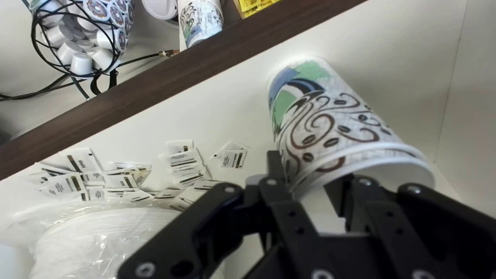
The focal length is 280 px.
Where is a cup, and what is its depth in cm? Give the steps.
Location: (200, 14)
Edges: (179, 24), (223, 20)
Size in pixels = sqrt((223 - 179)^2 + (24 - 20)^2) = 44 px
Actual size: about 8.2 cm
Depth = focal length * actual size / size in pixels = 280 * 8.2 / 44 = 52.2 cm
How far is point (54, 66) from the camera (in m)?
0.60
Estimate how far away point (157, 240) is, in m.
0.09
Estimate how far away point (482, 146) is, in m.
0.29
